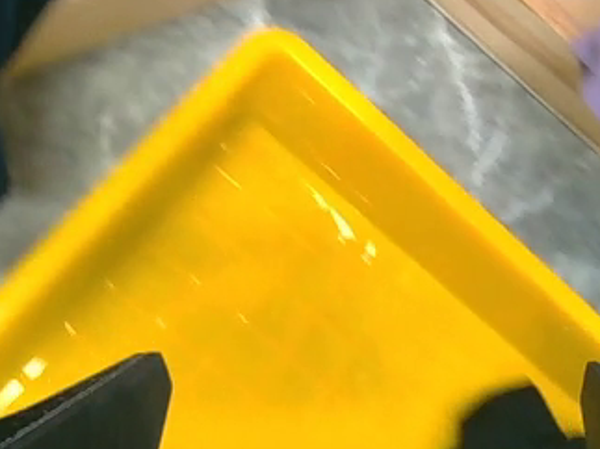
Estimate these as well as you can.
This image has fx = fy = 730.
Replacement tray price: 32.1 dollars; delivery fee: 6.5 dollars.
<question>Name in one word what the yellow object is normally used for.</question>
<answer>Holding</answer>
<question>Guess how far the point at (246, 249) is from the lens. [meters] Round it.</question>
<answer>0.35</answer>
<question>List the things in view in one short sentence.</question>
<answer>A yellow tray, a grey marbled surface, some light brown edges, a bit of purple and dark gripper fingers are in view.</answer>
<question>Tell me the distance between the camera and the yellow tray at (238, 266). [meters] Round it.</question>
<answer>0.35</answer>
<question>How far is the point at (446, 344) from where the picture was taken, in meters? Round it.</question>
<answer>0.37</answer>
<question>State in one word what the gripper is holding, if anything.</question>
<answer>Nothing</answer>
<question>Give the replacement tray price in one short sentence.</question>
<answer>The replacement tray price is 32.1 dollars.</answer>
